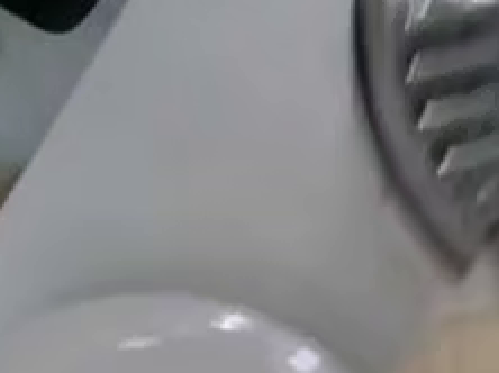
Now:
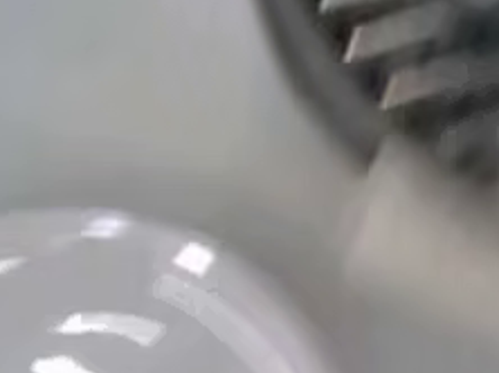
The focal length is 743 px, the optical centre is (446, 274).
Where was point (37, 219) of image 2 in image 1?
[136, 303]
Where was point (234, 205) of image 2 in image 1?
[312, 294]
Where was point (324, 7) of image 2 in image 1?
[422, 129]
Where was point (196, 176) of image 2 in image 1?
[279, 266]
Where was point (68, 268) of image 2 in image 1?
[160, 349]
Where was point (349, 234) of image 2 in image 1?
[416, 324]
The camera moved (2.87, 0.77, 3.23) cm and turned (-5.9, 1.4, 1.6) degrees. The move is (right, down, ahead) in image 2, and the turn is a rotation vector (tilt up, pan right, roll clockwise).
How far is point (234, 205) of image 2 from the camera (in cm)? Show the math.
In image 1: (312, 294)
Lens distortion: small
Without the rotation = (312, 294) rotated by (5.9, -1.4, -1.6) degrees = (292, 221)
Parallax in x = 292 - 234 = 58 px
Pixels from centre = 292 - 446 = -154 px
Depth = (focal length * move right - pixels from centre * move ahead) / parallax = (743 * 2.87 - (-154) * 3.23) / 58 = (2132.41 - (-497.42)) / 58 = 2629.83 / 58 = 45.3 cm
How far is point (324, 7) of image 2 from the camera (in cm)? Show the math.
In image 1: (422, 129)
Lens distortion: small
Without the rotation = (422, 129) rotated by (5.9, -1.4, -1.6) degrees = (398, 48)
Parallax in x = 398 - 324 = 74 px
Pixels from centre = 398 - 446 = -48 px
Depth = (focal length * move right - pixels from centre * move ahead) / parallax = (743 * 2.87 - (-48) * 3.23) / 74 = (2132.41 - (-155.04)) / 74 = 2287.45 / 74 = 30.9 cm
